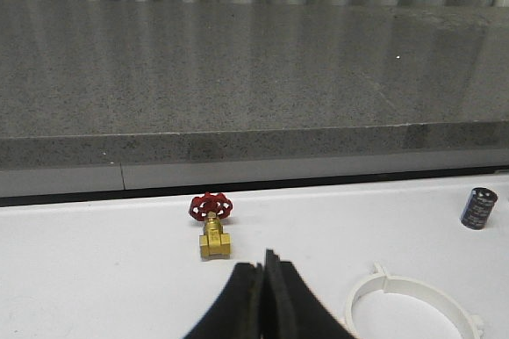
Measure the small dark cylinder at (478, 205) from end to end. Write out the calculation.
True span ≈ 5.2 cm
Opposite edges: (468, 227), (487, 189)
Span in the image = √((487 - 468)² + (227 - 189)²) = 42 px
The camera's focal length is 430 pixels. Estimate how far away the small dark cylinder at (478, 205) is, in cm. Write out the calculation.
Depth = focal length · true span / span in the image = 430 · 5.2 / 42 = 53.2 cm
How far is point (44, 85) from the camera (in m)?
0.60
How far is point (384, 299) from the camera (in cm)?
44.7
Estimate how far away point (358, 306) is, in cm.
43.8
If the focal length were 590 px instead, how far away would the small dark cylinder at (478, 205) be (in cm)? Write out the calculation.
Depth = focal length · true span / span in the image = 590 · 5.2 / 42 = 73.0 cm
